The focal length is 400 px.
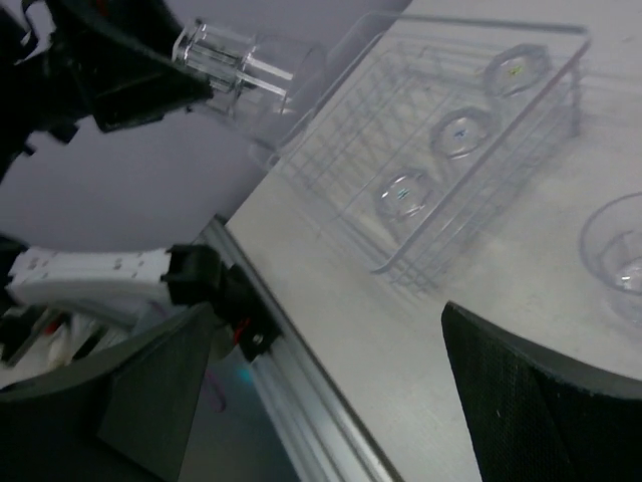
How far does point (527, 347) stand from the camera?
9.6cm

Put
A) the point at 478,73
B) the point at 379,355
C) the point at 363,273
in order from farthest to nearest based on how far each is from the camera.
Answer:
the point at 478,73, the point at 363,273, the point at 379,355

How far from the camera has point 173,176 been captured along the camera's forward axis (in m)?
0.776

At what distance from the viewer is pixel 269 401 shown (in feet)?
1.714

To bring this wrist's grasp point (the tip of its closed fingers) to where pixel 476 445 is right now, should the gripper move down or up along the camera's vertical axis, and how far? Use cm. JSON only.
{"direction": "down", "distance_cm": 4.0}

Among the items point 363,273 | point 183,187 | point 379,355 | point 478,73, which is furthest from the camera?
point 183,187

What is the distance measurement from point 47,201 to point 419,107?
0.661 m

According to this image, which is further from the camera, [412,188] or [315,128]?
[315,128]

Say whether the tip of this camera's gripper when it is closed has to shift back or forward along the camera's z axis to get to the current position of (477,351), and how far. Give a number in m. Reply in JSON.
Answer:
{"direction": "back", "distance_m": 0.037}

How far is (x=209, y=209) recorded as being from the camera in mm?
846

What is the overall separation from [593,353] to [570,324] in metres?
0.031

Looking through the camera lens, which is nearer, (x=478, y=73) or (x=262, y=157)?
(x=478, y=73)

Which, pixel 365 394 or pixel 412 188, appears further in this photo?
pixel 365 394

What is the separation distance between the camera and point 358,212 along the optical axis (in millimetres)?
602

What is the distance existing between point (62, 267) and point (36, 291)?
56mm

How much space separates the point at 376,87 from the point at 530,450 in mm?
738

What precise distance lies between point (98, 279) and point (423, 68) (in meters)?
0.603

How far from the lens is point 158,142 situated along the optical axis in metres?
0.734

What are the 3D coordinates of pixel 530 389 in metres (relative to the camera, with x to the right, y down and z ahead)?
(0.043, 0.030, 0.083)

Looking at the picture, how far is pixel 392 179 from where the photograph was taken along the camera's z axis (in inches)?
16.67

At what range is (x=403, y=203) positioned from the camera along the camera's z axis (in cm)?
40.0

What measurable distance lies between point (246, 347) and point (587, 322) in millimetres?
433

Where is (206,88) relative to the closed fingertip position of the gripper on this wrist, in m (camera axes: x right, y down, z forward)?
(-0.081, -0.123, 0.112)

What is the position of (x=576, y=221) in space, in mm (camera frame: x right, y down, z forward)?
(250, -26, 395)

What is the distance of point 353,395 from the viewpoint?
45.7 centimetres

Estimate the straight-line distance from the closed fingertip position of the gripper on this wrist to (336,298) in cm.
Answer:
39.8

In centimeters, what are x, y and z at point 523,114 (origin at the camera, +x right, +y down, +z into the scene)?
(17.8, -12.1, 36.0)
